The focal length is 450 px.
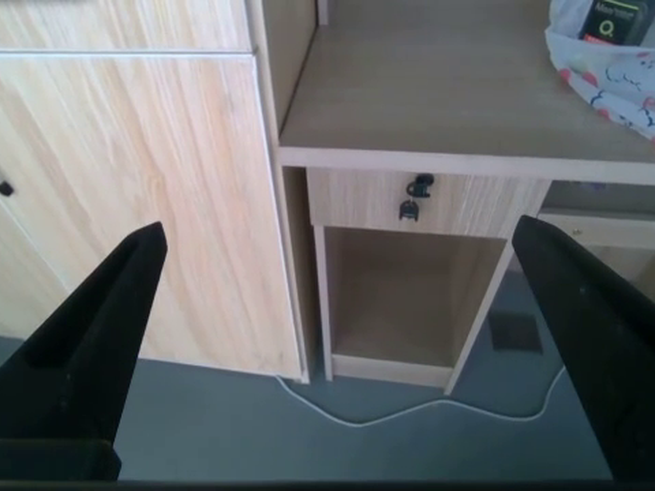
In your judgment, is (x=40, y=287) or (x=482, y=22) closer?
(x=482, y=22)

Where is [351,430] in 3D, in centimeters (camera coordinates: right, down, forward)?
(5.1, 38.7, 93.9)

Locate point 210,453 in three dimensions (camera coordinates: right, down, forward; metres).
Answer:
(-0.237, 0.426, 0.898)

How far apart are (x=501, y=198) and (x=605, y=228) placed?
0.451 ft

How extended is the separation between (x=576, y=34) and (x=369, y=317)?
2.036 ft

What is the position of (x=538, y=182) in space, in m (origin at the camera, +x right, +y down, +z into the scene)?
(0.235, -0.071, 0.516)

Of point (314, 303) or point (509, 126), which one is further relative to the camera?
point (314, 303)

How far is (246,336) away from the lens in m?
0.82

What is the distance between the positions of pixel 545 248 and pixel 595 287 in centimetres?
2.1

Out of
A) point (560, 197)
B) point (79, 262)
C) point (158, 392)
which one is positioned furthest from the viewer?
point (158, 392)

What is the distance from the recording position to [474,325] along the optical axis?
29.84 inches

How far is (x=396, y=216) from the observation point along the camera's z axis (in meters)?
0.57

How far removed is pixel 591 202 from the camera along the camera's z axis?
0.56m

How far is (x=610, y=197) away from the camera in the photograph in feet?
1.85

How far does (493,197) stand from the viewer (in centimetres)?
53.9

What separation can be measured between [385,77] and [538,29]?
244 mm

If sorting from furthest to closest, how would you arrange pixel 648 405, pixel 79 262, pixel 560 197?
pixel 79 262
pixel 560 197
pixel 648 405

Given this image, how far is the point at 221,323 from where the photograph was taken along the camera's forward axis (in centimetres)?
79.6

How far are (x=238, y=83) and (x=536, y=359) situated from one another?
2.994 feet

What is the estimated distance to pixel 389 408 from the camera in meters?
0.97

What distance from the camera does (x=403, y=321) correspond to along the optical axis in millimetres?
969

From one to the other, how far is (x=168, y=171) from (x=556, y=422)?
0.91 m

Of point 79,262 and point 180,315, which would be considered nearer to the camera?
point 79,262
